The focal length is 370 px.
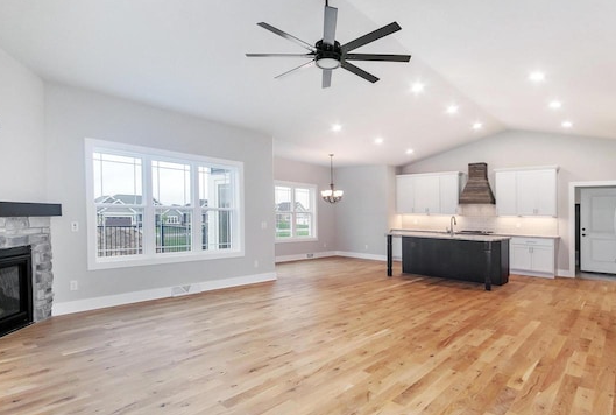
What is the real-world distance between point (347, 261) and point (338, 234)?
5.00 feet

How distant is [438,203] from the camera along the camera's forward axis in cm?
923

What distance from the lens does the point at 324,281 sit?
697 centimetres

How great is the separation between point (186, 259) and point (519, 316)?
191 inches

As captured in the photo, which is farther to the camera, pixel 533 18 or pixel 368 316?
pixel 368 316

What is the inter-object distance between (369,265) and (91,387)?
7116mm

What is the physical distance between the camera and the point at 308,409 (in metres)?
2.40

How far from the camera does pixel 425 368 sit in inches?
118

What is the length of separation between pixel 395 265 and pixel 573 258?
3.75 m

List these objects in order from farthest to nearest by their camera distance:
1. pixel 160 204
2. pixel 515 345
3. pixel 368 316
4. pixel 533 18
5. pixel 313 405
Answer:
pixel 160 204
pixel 368 316
pixel 515 345
pixel 533 18
pixel 313 405

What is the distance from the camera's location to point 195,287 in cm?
603

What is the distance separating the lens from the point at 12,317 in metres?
4.18

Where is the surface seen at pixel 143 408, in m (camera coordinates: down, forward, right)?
(1.32, 2.45, -1.08)

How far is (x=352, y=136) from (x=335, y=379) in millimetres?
5759

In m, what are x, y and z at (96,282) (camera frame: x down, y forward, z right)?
(1.02, 5.05, -2.86)

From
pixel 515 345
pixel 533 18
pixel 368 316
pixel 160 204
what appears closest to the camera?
pixel 533 18

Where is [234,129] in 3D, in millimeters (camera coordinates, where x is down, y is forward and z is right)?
(-1391, 6632, -1311)

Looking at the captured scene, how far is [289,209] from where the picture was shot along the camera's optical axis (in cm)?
1011

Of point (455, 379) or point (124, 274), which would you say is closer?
point (455, 379)

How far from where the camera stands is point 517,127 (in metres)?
7.83

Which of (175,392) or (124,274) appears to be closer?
(175,392)

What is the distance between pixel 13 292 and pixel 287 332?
3158 mm

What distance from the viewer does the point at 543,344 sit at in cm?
357
